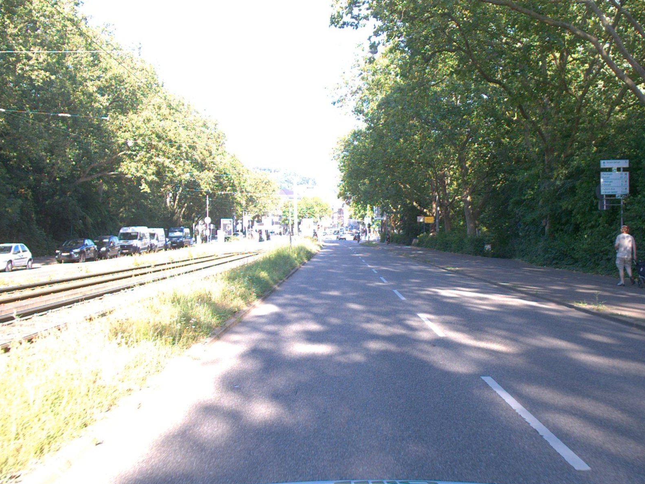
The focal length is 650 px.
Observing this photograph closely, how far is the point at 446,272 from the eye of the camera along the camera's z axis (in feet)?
90.1

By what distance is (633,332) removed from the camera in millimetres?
10465

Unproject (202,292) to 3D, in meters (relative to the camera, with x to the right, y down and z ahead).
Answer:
(-2.30, 0.92, 12.70)

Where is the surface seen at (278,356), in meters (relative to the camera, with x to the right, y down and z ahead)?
(-0.56, 1.38, 8.30)

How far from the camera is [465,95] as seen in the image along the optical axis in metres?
41.4

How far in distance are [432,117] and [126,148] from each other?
28704 mm

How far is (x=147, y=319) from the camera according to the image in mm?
9325

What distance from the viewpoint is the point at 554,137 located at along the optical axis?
30.5m

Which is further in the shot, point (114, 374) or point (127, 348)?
point (127, 348)

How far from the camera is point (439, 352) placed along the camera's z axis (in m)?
8.57

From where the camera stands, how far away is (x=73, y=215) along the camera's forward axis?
5608 centimetres

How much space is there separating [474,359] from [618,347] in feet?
8.22

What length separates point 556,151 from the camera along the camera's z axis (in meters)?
27.8

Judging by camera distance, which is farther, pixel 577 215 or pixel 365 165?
pixel 365 165

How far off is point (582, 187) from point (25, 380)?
23.5m

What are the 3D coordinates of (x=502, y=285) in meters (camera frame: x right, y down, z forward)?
(5.65, 1.31, 20.37)

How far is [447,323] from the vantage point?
11.5m

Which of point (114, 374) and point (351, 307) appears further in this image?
point (351, 307)

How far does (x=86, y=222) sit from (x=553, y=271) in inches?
2096

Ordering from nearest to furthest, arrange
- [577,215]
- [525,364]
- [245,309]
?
[525,364] < [245,309] < [577,215]

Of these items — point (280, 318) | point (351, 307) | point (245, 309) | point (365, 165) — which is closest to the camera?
point (280, 318)

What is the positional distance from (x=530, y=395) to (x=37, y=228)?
52.4 metres

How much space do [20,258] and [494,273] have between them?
82.3ft
